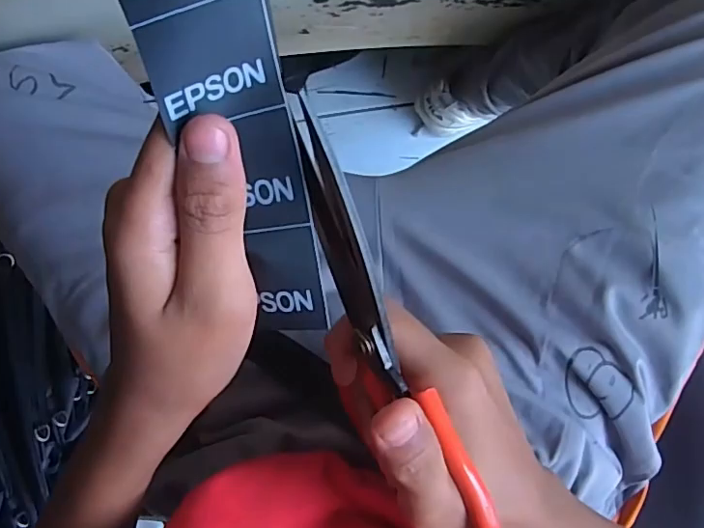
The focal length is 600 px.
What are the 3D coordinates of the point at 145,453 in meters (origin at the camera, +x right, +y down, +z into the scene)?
(-0.087, 0.079, 0.230)

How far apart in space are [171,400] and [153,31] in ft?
0.430

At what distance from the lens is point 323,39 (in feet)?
2.212

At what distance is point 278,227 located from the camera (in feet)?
0.636

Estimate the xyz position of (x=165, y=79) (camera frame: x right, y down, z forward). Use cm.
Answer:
(-5.2, -5.4, 15.8)

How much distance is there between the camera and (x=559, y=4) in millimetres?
556

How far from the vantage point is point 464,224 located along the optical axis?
37.4 cm

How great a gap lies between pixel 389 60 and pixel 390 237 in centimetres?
58.9

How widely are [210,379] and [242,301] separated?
3.6 centimetres

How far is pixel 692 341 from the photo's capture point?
1.120ft

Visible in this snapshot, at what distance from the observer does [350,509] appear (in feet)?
0.937

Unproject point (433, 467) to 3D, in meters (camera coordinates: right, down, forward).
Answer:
(0.028, 0.067, 0.188)

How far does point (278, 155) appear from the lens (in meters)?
0.187

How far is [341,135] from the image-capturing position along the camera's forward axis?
0.879 metres

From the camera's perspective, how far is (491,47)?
664 millimetres
